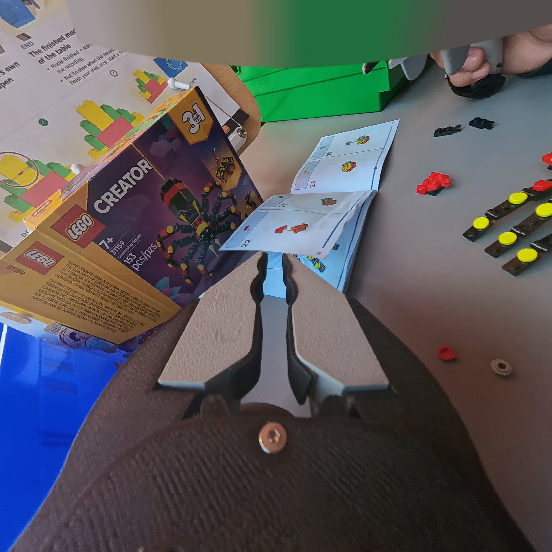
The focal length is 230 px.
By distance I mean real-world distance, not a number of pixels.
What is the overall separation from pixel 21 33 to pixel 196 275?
0.263 meters

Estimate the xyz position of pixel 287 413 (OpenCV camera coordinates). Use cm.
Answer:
(0.8, 9.1, 15.3)

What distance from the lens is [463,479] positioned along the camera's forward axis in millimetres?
47

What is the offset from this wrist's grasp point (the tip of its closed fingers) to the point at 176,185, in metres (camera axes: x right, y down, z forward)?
(-0.081, -0.059, 0.037)

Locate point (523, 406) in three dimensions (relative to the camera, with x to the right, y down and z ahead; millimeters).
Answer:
(120, 63, 112)

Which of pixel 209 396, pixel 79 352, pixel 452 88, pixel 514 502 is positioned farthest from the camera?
pixel 452 88

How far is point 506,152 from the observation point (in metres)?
0.195

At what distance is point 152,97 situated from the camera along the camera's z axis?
0.841 feet

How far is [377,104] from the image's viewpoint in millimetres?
307

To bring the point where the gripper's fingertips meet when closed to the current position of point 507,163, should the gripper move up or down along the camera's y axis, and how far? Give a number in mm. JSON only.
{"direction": "up", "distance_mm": 77}

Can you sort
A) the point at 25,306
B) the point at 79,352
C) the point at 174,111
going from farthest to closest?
the point at 79,352 > the point at 174,111 > the point at 25,306

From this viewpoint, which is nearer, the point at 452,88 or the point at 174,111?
the point at 174,111

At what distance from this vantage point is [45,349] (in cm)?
18.1

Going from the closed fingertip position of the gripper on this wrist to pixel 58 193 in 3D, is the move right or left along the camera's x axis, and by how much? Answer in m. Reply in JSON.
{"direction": "left", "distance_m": 0.151}

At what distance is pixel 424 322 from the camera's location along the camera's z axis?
15.0 cm

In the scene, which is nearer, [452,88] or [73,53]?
[73,53]

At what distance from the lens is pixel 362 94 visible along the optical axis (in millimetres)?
308

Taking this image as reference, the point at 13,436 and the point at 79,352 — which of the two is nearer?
the point at 13,436

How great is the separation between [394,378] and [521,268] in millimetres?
141

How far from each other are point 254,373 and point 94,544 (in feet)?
0.149

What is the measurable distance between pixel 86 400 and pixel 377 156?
34.7 cm

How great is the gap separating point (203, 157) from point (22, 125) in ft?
0.531

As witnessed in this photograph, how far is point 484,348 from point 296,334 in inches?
4.86

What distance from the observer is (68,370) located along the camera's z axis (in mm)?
183

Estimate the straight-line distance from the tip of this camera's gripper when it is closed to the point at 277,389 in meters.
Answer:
0.097

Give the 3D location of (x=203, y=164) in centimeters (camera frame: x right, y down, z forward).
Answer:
(-6.3, -9.7, 20.3)

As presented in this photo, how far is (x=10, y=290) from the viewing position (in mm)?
134
